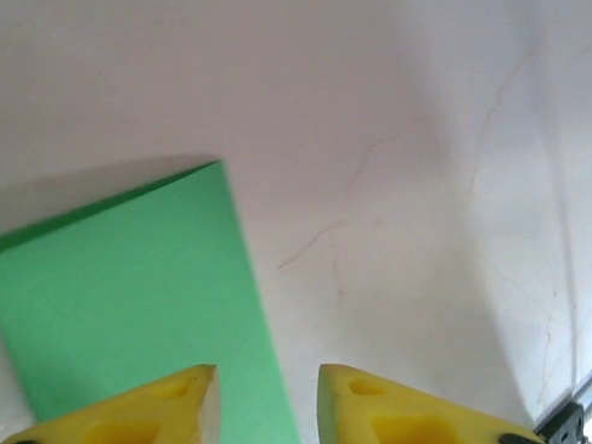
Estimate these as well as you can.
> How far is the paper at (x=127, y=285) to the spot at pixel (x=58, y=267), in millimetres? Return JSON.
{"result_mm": 26}
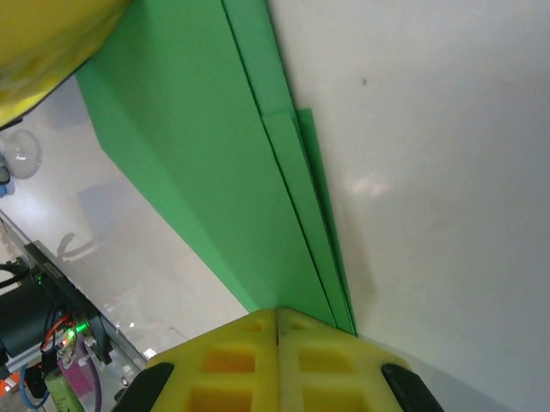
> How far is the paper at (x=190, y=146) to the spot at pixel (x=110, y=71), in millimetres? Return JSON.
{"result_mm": 39}
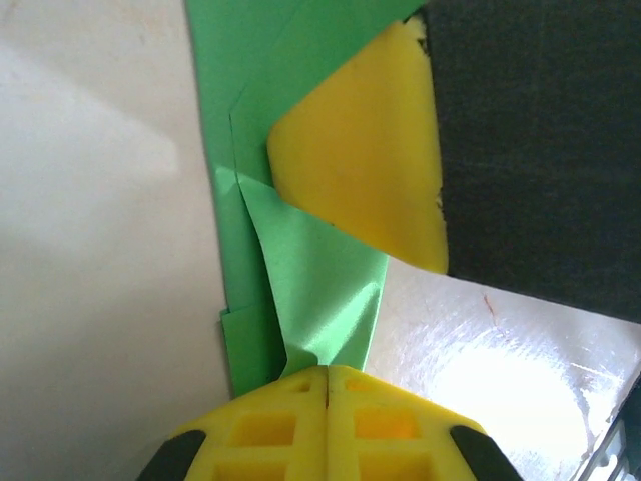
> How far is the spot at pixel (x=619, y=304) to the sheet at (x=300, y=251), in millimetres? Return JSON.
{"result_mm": 58}
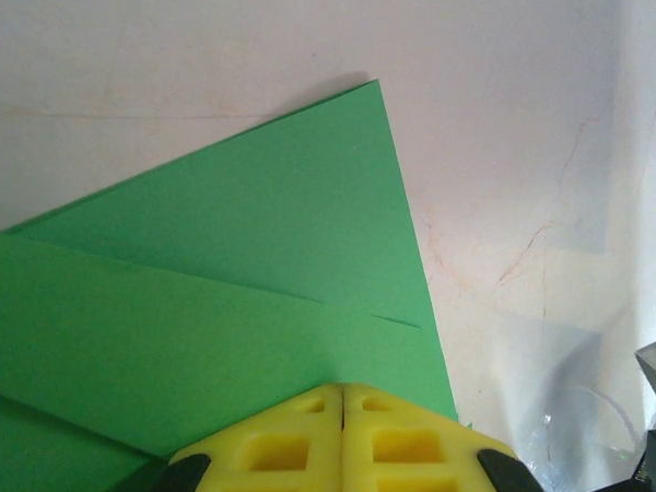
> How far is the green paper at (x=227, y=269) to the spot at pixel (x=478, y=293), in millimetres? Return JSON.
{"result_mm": 89}
